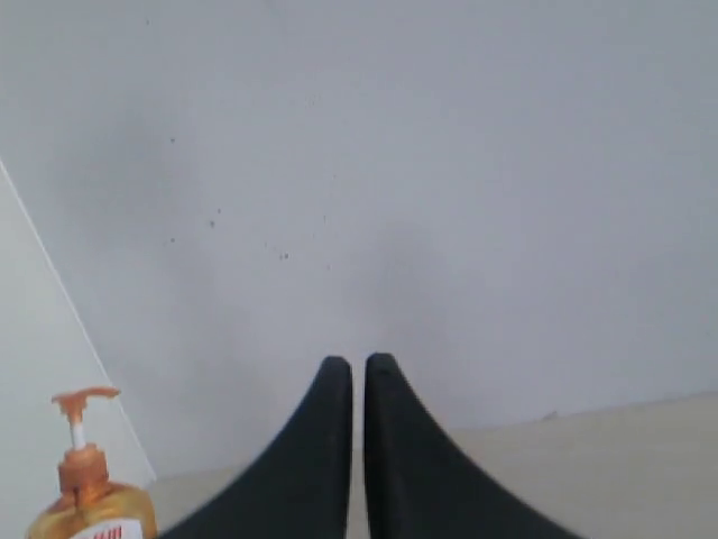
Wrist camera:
Estimate the distance between the camera and the spot at (x=531, y=468). Answer in centimetres. Number only. 64.2
Estimate the distance between the camera and the spot at (x=116, y=370). Answer in centimetres. Number only. 90.6
Estimate the distance between the camera and the spot at (x=314, y=137). Answer in centimetres. Number only. 66.0
Estimate the distance between the camera and the spot at (x=269, y=63). Answer in centimetres. Number only. 62.7
Estimate the distance between the camera and the spot at (x=386, y=273). Answer in centimetres. Number only. 71.3
